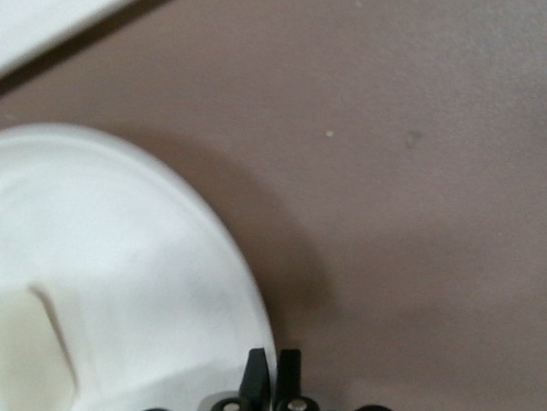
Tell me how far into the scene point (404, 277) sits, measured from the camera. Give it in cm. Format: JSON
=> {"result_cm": 15.8}
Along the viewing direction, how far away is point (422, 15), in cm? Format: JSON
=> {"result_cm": 14.7}
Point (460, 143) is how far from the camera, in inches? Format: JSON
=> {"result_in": 5.8}
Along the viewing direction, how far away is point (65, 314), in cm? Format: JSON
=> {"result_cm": 19.7}
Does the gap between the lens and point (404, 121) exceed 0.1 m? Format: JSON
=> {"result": true}
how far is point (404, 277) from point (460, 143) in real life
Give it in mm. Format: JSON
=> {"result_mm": 53}
